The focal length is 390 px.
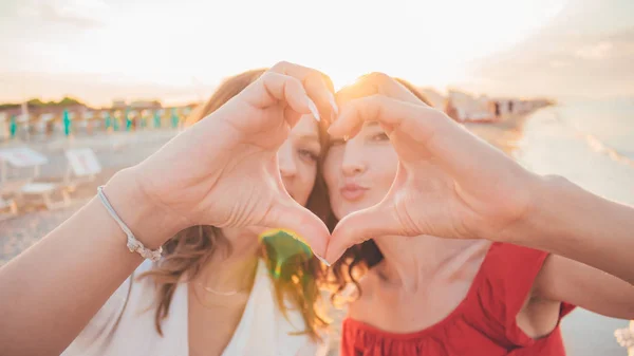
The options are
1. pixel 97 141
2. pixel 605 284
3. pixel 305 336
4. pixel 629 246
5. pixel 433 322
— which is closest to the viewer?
pixel 629 246

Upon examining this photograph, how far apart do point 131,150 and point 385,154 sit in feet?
95.4

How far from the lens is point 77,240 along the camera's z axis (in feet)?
4.36

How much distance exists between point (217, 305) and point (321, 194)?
109cm

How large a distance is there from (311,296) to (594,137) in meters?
30.1

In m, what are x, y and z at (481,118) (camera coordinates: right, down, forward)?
(22.13, -7.97, 52.69)

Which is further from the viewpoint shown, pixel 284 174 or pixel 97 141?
pixel 97 141

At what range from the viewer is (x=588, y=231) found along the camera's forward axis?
48.3 inches

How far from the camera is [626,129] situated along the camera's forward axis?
29.2 metres

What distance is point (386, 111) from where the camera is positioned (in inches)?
51.2

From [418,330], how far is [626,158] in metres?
20.0

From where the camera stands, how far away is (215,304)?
2432 millimetres

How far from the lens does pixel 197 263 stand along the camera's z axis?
8.00ft

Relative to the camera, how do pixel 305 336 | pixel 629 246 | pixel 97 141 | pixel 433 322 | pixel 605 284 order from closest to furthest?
pixel 629 246
pixel 605 284
pixel 433 322
pixel 305 336
pixel 97 141

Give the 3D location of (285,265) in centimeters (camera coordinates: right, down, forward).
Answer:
(-23, 65, 290)

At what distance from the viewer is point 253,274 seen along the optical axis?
2637 mm

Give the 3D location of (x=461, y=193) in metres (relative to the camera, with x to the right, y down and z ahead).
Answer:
(0.49, 0.05, 1.32)

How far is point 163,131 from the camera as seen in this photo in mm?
47219

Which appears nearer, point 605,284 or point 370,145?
point 605,284

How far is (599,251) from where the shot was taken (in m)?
1.24

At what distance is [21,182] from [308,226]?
13.0 m

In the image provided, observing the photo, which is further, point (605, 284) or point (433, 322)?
point (433, 322)

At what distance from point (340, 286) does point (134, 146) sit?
31.5m
